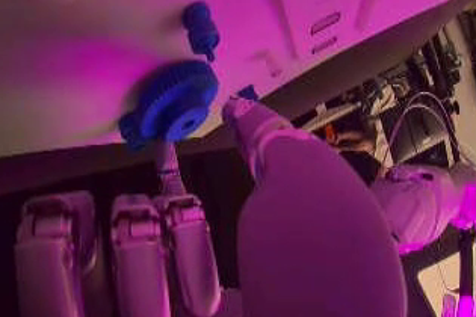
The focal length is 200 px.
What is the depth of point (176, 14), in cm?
7.9
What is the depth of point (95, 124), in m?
0.13
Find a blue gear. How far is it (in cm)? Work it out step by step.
Pixel: (177, 98)
Edges: (129, 147), (209, 68)
Apparent span = √((209 - 129)² + (147 - 68)²) = 112 px
True span ≈ 7.5 cm
Depth = focal length · true span / apparent span = 200 · 7.5 / 112 = 13.4 cm
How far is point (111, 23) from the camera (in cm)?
6.5
